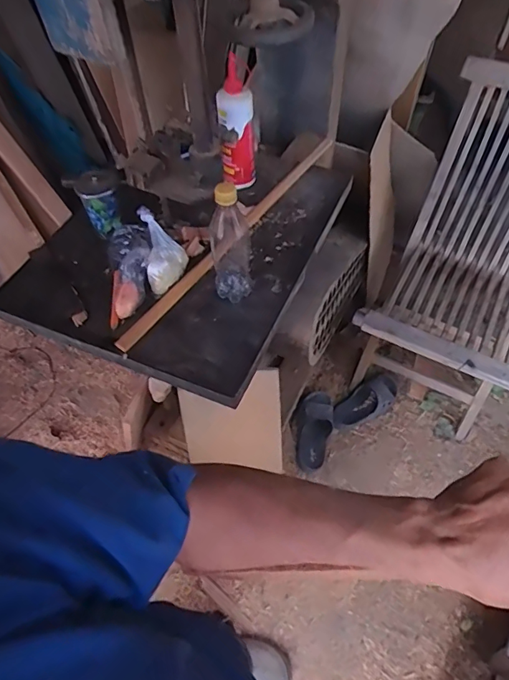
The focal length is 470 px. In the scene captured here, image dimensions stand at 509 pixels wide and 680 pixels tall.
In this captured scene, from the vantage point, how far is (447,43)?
1.89 metres

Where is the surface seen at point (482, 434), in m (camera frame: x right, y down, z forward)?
(0.784, 0.325, 1.638)

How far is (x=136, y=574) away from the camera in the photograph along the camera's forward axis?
1.108ft

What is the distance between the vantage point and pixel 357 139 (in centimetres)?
128.5

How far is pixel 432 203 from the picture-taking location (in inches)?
58.29

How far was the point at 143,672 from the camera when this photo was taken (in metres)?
0.29

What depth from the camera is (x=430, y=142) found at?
216.2cm

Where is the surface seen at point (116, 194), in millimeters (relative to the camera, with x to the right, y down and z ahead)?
(-254, -265, 867)

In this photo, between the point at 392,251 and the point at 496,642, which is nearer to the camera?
the point at 496,642

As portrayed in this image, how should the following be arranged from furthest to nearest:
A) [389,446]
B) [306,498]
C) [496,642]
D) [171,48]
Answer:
[389,446]
[496,642]
[171,48]
[306,498]

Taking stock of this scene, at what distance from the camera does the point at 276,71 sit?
109.9 centimetres

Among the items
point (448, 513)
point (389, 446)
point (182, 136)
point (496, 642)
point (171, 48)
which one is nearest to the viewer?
point (448, 513)

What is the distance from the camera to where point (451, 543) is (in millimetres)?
307

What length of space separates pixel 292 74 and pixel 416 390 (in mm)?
1136

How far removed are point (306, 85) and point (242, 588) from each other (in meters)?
1.35

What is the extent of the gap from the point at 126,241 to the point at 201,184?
22.5 centimetres

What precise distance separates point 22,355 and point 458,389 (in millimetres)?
1787

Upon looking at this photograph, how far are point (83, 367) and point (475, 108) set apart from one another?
5.314 ft

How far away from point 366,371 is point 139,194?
3.714 feet

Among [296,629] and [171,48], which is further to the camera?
[296,629]

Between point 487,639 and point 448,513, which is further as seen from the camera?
point 487,639

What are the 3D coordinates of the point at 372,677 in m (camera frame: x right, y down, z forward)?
(0.306, 0.877, 1.226)

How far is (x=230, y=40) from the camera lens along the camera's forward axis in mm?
809
